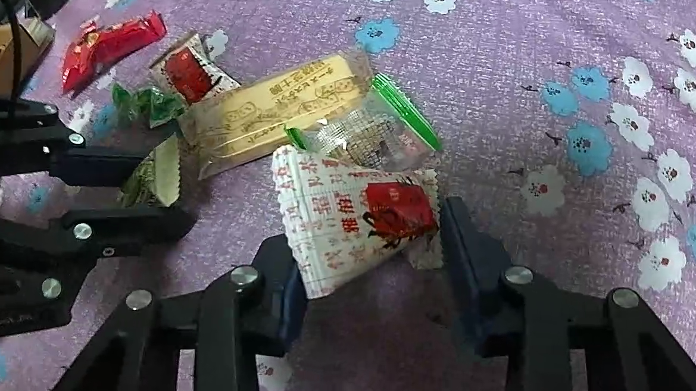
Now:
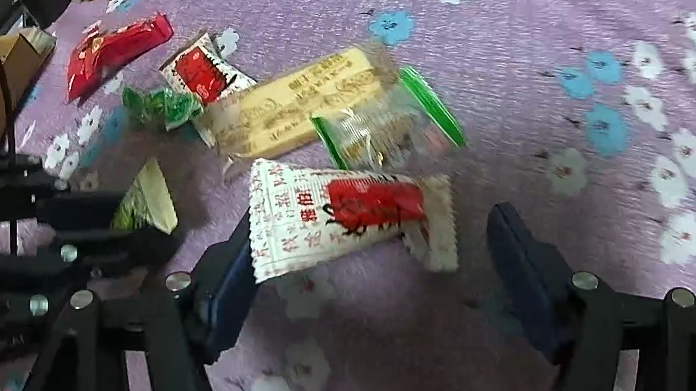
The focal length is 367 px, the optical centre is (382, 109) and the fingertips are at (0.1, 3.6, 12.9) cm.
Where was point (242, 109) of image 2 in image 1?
[223, 111]
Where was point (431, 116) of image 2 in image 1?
[408, 124]
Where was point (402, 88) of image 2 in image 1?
[379, 97]
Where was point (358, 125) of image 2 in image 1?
[332, 133]
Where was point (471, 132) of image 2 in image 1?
[448, 145]
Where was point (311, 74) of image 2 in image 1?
[292, 80]
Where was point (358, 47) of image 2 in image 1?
[341, 54]
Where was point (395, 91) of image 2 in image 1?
[372, 99]
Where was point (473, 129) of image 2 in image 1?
[449, 142]
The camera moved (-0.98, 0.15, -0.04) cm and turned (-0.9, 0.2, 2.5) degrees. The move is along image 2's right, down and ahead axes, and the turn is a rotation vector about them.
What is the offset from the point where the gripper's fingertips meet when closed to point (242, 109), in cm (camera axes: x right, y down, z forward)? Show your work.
In image 1: (223, 111)
Lens distortion: too large to triangulate
Estimated depth ≈ 15.5 cm
Right of the camera ≈ -6.2 cm
Down from the camera ≈ 0.0 cm
Offset = (right, down, depth) − fingertips = (-6.2, 0.0, 15.5) − (0.1, 3.6, 12.9) = (-6.3, -3.6, 2.6) cm
Is that point where the fingertips would close? no
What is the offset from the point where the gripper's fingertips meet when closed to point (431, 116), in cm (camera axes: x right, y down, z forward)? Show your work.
In image 1: (408, 124)
Lens distortion: small
Corrected for the turn = (408, 124) rotated by (0.9, -0.2, -2.5) degrees = (407, 117)
Shift in x = 407 − 431 = -24 px
Pixels from centre = 407 − 382 = 25 px
Depth = (focal length × move right − pixels from centre × move ahead) / shift = (367 × (-0.98) − 25 × (-0.04)) / (-24) = (-359.66 − (-1)) / (-24) = -358.66 / (-24) = 14.9 cm
Right of the camera = (x − centre x) × depth / focal length = (431 − 382) × 14.9 / 367 = 2.0 cm
Down from the camera = (y − centre y) × depth / focal length = (116 − 109) × 14.9 / 367 = 0.3 cm
Offset = (right, down, depth) − fingertips = (2.0, 0.3, 14.9) − (0.1, 3.6, 12.9) = (1.9, -3.3, 2.0) cm
Is that point where the fingertips would close? no
